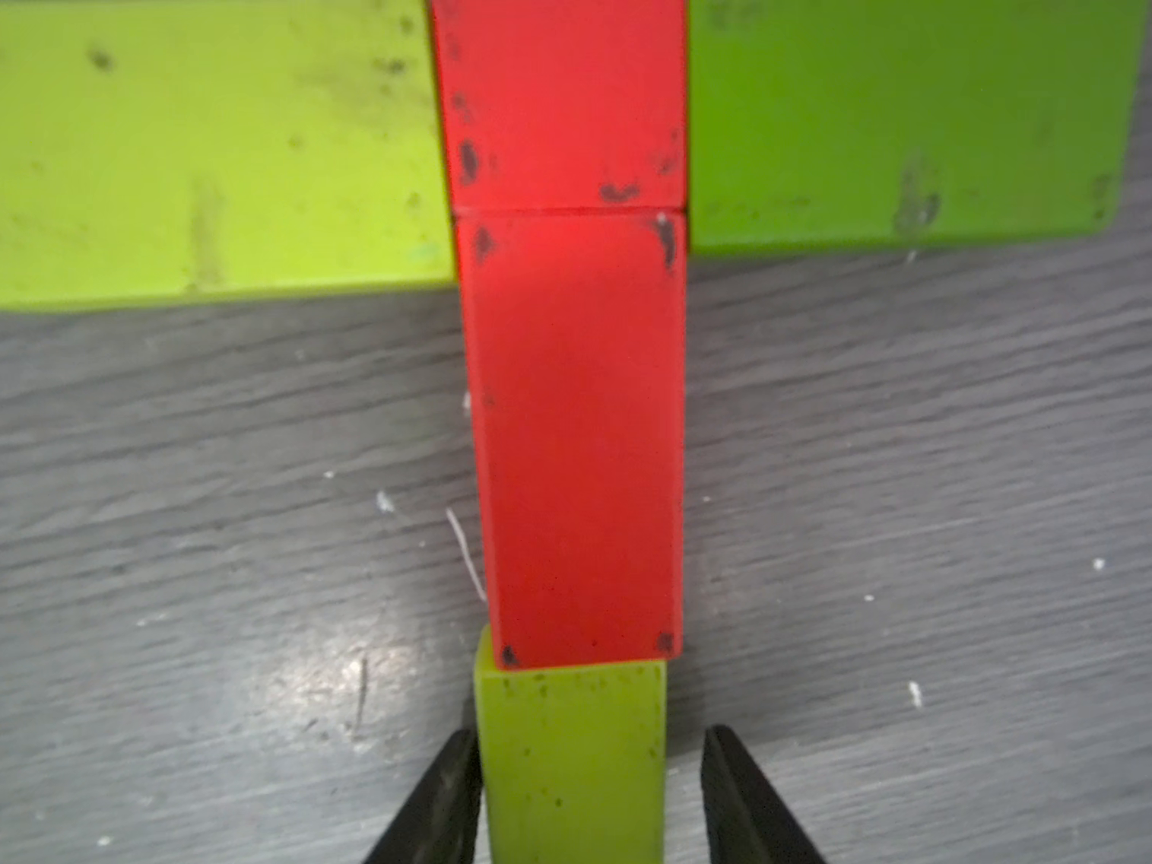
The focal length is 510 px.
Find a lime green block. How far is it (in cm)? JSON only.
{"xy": [144, 150], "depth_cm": 5.9}
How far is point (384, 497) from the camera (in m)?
0.084
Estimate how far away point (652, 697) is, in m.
0.078
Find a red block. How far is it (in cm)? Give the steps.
Position in the image: (569, 283)
Opposite edges: (570, 215), (590, 663)
Apparent span = √((590 - 570)² + (663 - 215)²) = 448 px
True span ≈ 5.6 cm
Depth = focal length × true span / apparent span = 510 × 5.6 / 448 = 6.4 cm
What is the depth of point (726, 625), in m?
0.094
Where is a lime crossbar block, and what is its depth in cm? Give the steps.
Position in the image: (569, 727)
Opposite edges: (483, 770), (664, 770)
Apparent span = 664 - 483 = 181 px
True span ≈ 2.8 cm
Depth = focal length × true span / apparent span = 510 × 2.8 / 181 = 7.9 cm
